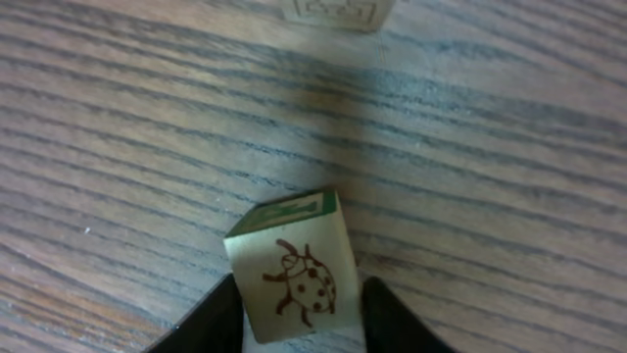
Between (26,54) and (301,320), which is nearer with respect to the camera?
(301,320)

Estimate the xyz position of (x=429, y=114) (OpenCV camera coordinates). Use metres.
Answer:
(0.037, -0.019, 0.100)

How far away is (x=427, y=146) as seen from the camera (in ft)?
0.333

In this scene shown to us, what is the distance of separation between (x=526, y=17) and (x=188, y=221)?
125 mm

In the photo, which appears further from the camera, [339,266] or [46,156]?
[46,156]

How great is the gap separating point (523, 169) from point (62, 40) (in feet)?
0.512

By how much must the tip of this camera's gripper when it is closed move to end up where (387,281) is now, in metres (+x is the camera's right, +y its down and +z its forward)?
(0.027, 0.002, 0.015)

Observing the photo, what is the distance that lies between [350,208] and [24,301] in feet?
0.425

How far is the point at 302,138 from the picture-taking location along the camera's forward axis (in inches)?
4.09

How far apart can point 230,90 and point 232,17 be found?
2.3cm

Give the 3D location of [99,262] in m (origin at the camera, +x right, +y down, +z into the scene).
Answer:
(-0.078, 0.032, 0.116)

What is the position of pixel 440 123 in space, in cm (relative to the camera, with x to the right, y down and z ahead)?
(4.1, -1.6, 10.0)

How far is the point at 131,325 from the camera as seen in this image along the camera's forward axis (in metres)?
0.119

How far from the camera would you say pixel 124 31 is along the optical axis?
102mm

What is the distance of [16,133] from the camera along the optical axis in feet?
0.363

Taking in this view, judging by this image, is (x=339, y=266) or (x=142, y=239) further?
(x=142, y=239)

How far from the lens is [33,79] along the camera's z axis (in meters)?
0.107

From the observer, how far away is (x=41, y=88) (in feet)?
0.352

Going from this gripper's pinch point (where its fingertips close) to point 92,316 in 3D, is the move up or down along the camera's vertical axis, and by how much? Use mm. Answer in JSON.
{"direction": "down", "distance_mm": 19}

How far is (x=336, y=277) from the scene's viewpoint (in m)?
0.079

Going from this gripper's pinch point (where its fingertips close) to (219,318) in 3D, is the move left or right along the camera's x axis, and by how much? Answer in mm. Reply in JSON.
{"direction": "left", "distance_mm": 19}

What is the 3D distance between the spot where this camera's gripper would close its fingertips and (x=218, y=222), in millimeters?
40

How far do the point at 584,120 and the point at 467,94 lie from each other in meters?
0.037

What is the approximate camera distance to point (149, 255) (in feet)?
0.375

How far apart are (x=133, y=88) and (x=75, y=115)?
2.3 cm
